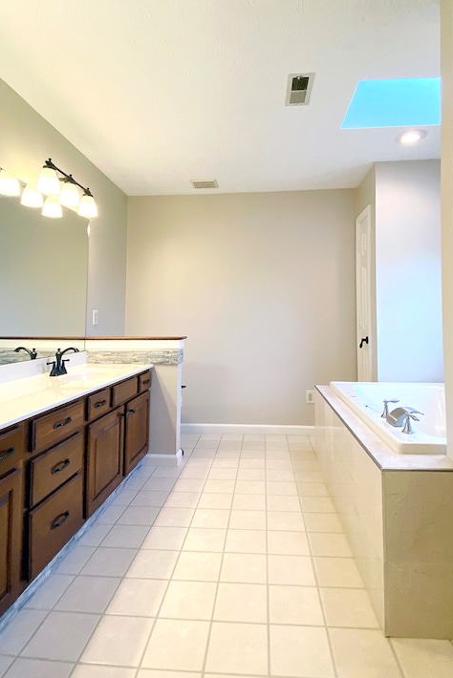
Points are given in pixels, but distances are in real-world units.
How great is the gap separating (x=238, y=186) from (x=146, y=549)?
2.88 meters

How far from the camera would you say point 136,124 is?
2252 mm

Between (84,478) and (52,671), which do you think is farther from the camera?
(84,478)

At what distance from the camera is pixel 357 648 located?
1352mm

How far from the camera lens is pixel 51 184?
2161 millimetres

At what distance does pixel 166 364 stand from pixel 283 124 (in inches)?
76.3

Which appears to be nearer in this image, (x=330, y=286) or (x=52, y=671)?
(x=52, y=671)

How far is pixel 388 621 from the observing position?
1.40 metres

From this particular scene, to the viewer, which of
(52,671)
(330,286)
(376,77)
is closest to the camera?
(52,671)

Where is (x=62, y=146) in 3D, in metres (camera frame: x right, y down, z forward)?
(-1.13, -1.34, 2.42)

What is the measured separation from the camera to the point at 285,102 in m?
1.98

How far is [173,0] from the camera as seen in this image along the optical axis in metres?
1.31

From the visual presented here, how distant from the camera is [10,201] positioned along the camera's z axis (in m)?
1.99

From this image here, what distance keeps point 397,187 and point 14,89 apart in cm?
265

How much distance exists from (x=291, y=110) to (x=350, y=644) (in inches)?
98.4

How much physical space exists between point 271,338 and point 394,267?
131 cm

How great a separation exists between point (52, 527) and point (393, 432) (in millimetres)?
1495

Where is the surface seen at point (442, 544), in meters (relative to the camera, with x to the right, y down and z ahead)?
(0.76, 0.71, 1.37)

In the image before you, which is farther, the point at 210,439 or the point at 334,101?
the point at 210,439

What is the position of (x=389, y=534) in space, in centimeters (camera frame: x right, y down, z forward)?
(58, 67, 138)

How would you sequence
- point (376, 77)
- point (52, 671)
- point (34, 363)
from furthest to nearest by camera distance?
point (34, 363)
point (376, 77)
point (52, 671)

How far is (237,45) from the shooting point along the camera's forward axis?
1.54 meters

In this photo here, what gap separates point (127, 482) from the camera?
267 centimetres
